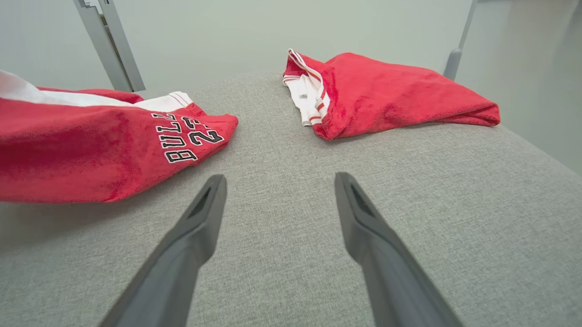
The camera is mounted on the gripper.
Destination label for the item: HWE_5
Q: Depth ordering question: point 499,234 in front of point 216,304 relative to the camera? Answer yes or no.
A: no
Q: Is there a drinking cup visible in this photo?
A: No, there is not.
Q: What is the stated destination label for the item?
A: The stated destination label is HWE_5.
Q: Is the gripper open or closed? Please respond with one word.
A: Open
Q: What is the distance between the camera and the folded red garment at 386,92?
A: 30.3 cm
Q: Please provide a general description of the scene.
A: Red garments with white trim lie on a grey, fabric-like surface, one at the left bearing printed lettering and another toward the back right. Two dark gripper fingers extend into view from the bottom, and pale panels stand behind the surface.
Q: State how much farther from the camera point 420,127 is than point 42,235.
A: 11.2 cm
